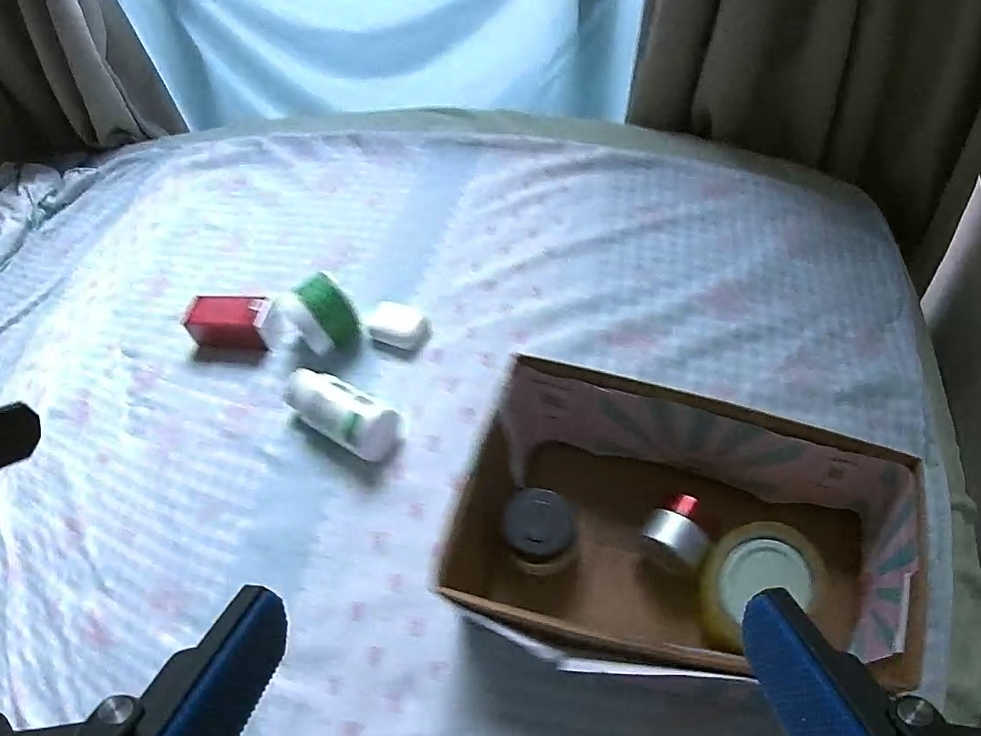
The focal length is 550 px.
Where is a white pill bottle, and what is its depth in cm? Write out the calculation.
Location: (339, 411)
Edge pixels: (328, 437), (357, 389)
Apparent size = √((357 − 328)² + (437 − 389)²) = 56 px
Actual size ≈ 4.3 cm
Distance from the camera = focal length × actual size / apparent size = 550 × 4.3 / 56 = 42.2 cm
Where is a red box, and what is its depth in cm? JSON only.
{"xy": [221, 322], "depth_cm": 45.5}
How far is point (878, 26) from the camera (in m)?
0.370
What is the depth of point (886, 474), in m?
0.311
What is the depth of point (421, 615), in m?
0.365
